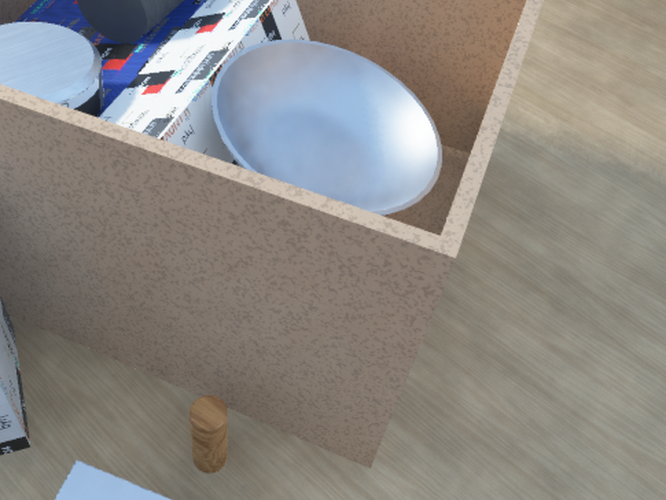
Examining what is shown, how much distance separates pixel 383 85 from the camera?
48.1 cm

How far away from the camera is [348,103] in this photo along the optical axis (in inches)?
19.05

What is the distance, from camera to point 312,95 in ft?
1.575

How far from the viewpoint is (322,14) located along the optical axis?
597mm

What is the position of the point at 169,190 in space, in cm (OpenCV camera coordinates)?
(-7.4, -2.7, 33.9)

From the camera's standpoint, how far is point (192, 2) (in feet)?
1.710

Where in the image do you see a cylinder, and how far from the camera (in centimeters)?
[209,433], 41.7 centimeters

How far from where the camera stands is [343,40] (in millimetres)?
609

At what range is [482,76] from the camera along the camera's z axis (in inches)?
23.32

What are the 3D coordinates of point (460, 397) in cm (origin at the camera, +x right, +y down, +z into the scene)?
(8.3, 9.7, 51.8)

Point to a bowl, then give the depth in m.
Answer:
[327, 124], 0.475 m

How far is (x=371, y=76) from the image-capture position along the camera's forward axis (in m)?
0.482
